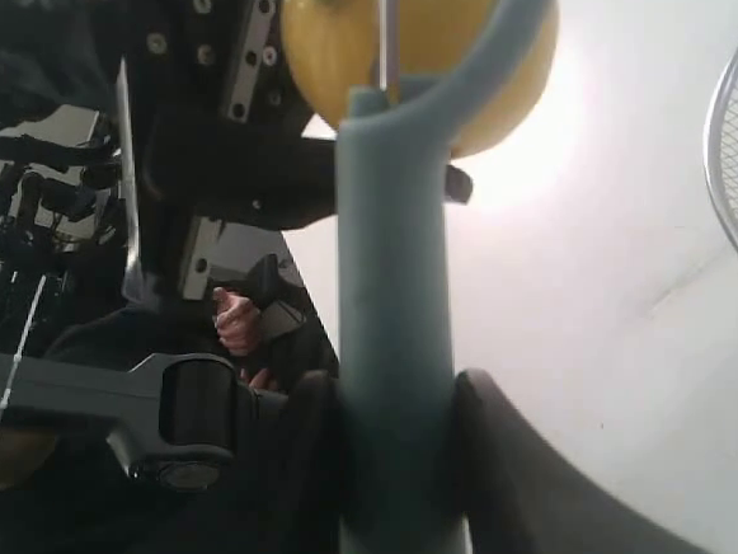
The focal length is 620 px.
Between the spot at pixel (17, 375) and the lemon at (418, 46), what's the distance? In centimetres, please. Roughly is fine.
43
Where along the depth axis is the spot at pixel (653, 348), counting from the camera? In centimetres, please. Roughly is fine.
36
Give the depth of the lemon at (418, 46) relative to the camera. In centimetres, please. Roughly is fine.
11
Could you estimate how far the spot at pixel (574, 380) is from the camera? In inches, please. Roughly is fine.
16
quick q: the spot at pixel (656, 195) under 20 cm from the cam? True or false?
false
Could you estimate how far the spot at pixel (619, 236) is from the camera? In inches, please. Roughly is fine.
16
